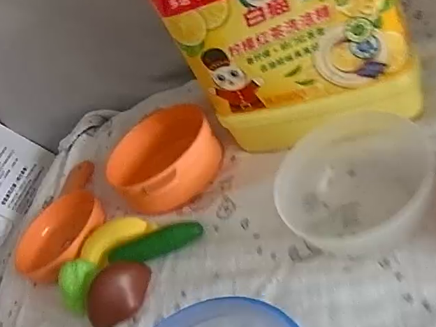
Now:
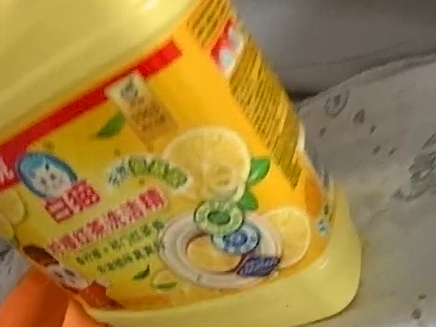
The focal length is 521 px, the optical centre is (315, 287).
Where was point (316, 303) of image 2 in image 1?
[398, 106]
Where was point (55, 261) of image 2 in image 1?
[227, 63]
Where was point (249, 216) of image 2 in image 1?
[375, 31]
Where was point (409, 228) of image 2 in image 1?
out of view
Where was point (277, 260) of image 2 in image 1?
[384, 66]
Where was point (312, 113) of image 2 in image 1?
hidden
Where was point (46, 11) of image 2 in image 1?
out of view
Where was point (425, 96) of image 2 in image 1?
out of view
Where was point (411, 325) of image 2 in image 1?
out of view
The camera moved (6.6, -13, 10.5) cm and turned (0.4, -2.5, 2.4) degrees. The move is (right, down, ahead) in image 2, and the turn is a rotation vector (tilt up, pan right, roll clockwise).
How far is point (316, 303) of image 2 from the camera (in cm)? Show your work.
In image 1: (398, 106)
Lens distortion: too large to triangulate
Depth ≈ 22.6 cm
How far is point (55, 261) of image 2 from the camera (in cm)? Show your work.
In image 1: (227, 63)
Lens distortion: too large to triangulate
Depth ≈ 21.3 cm
